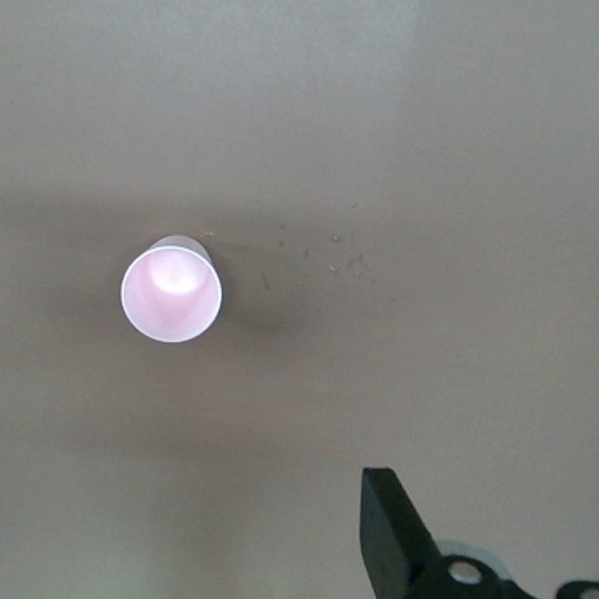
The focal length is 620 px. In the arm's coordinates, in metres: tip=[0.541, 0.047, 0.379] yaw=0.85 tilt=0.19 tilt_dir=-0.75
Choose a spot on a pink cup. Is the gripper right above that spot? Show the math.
Pink cup: pixel (171, 286)
Going straight down, the gripper lands at: (209, 196)
Offset right in the image ≈ -0.035 m
Offset up in the image ≈ -0.079 m
Image right, in the arm's axes = (cos(yaw), sin(yaw)) = (cos(0.85), sin(0.85)) = (0.660, 0.751)
Image up, in the arm's axes = (-sin(yaw), cos(yaw)) = (-0.751, 0.660)
Move = offset right × image right + offset up × image up = -0.035 × (0.660, 0.751) + (-0.079) × (-0.751, 0.660) = (0.036, -0.078) m
Goal = tip + move = (0.541, 0.047) + (0.036, -0.078) = (0.577, -0.031) m
Length of the move = √(0.036² + (-0.078)²) = 0.086 m
Lined up (within 0.02 m)? 0.086 ≥ 0.02, so no
